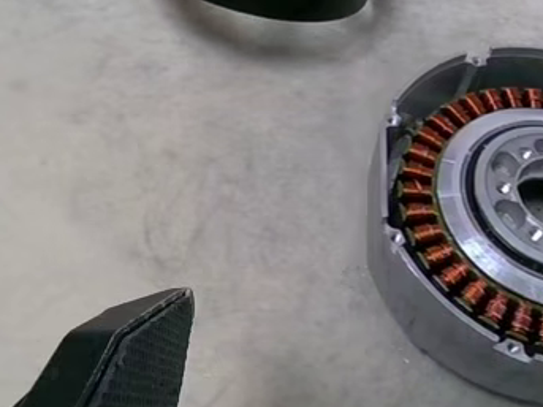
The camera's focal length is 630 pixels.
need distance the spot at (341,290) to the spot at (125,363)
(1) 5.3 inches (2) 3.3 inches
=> (2)
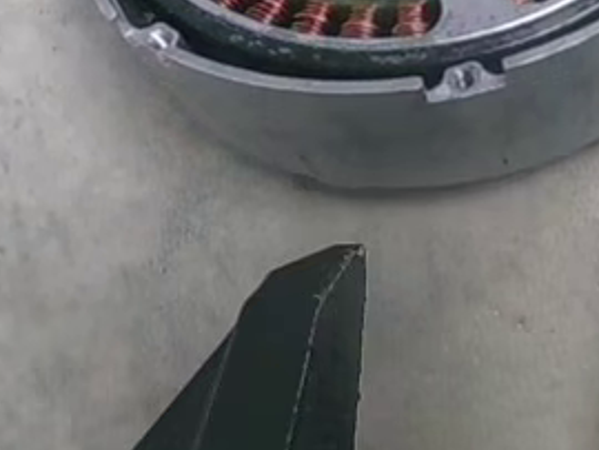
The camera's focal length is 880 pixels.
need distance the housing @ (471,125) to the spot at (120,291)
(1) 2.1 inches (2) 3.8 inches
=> (1)
